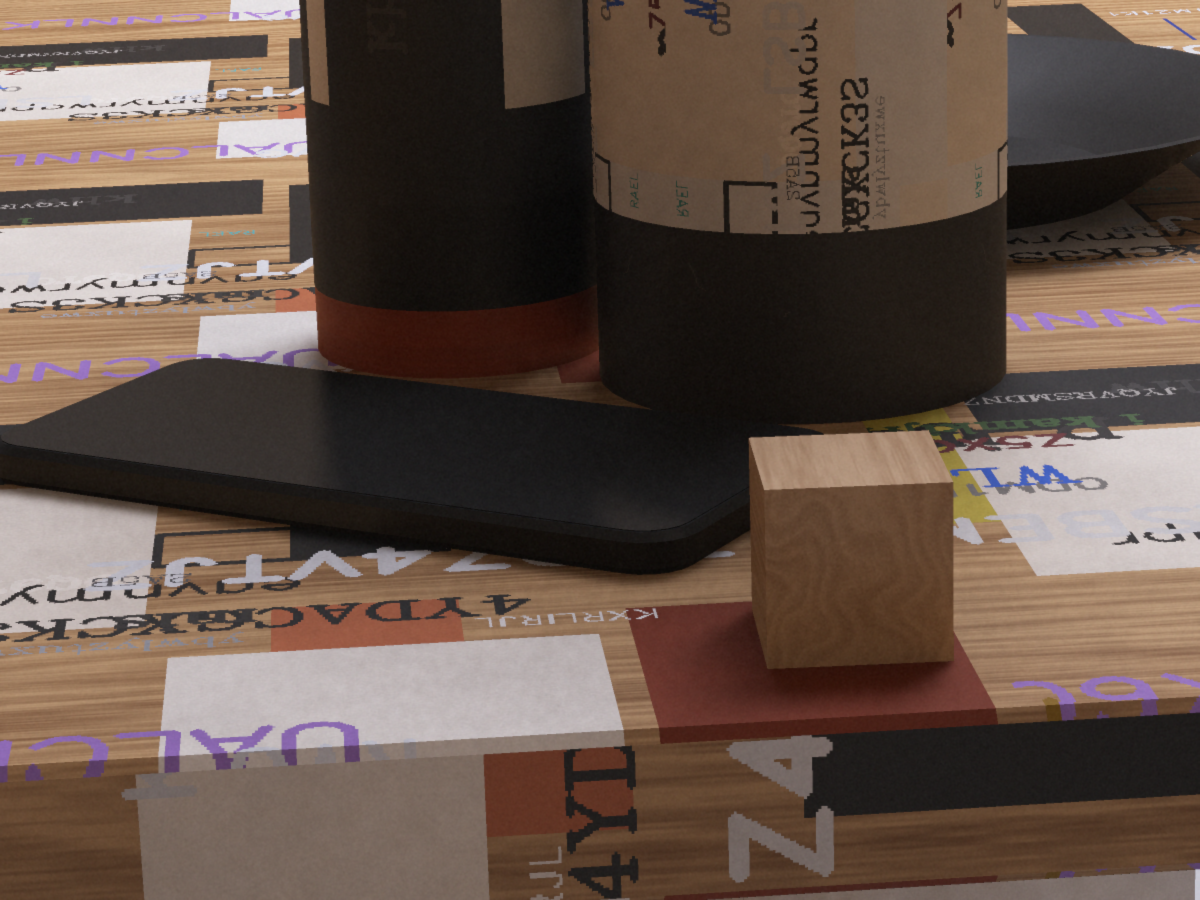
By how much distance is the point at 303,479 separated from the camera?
681mm

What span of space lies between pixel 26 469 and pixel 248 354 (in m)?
0.107

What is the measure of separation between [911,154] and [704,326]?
5.5cm

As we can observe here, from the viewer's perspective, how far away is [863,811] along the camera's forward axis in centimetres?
57.6

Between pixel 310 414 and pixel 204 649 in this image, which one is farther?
pixel 310 414

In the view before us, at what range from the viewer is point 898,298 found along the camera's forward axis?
73.3cm

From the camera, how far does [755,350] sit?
2.409 ft

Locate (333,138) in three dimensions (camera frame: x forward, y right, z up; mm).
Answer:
(777, -58, 67)

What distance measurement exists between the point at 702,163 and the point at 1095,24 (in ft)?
1.612

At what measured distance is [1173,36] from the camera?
1164 mm

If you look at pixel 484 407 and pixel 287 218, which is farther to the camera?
pixel 287 218

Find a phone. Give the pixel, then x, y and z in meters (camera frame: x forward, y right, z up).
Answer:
(405, 462), at (0.690, -0.037, -0.002)

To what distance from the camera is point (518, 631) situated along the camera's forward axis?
61.8 centimetres

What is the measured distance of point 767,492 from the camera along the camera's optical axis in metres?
0.587

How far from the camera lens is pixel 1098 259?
0.869 meters

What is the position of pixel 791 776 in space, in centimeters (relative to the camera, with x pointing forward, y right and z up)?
(57.3, 3.1, -5.2)

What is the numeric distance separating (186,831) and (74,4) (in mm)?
772

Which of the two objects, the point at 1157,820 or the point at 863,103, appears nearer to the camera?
the point at 1157,820
